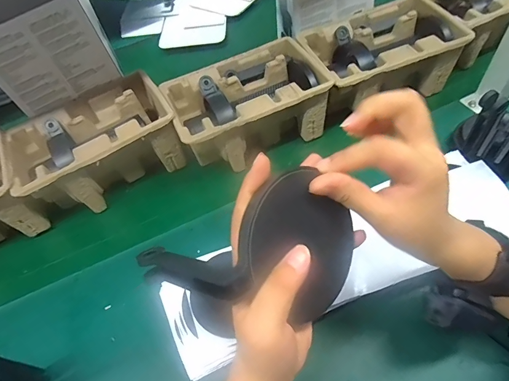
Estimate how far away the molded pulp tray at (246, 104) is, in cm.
53.8
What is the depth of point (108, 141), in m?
0.481
